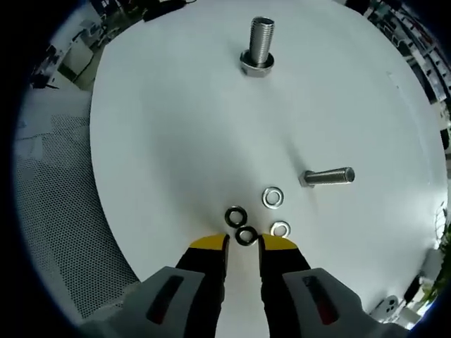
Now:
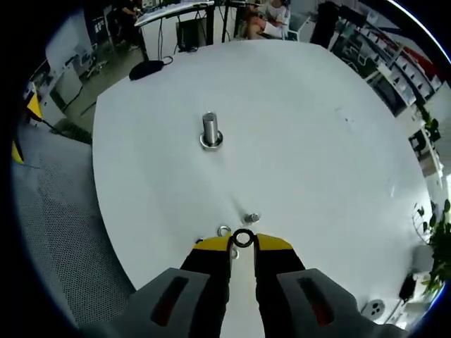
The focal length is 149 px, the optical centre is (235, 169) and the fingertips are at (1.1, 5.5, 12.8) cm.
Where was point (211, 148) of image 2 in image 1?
[256, 70]
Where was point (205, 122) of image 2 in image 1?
[255, 28]
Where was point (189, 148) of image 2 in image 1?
[223, 71]
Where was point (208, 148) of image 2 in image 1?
[252, 70]
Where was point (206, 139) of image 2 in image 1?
[250, 57]
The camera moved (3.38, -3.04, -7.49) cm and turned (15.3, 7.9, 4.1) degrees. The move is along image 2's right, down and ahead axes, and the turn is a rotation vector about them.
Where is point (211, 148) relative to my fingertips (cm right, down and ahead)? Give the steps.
In image 1: (256, 70)
Lens distortion: too large to triangulate
Estimated depth ≈ 22.5 cm
Right of the camera = (x − centre x) × depth ÷ focal length = (211 − 235) × 22.5 ÷ 149 = -3.6 cm
Down from the camera = (y − centre y) × depth ÷ focal length = (148 − 169) × 22.5 ÷ 149 = -3.2 cm
Offset = (right, down, depth) − fingertips = (-3.6, -3.2, 22.5) − (1.1, 5.5, 12.8) = (-4.7, -8.7, 9.7) cm
Would the fingertips close on that exact spot? no
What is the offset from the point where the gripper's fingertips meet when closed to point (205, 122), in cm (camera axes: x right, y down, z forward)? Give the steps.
In image 1: (255, 28)
Lens distortion: too large to triangulate
Estimated depth ≈ 18.2 cm
Right of the camera ≈ -3.9 cm
Down from the camera ≈ -6.0 cm
Offset = (right, down, depth) − fingertips = (-3.9, -6.0, 18.2) − (1.1, 5.5, 12.8) = (-5.0, -11.5, 5.4) cm
Would the fingertips close on that exact spot? no
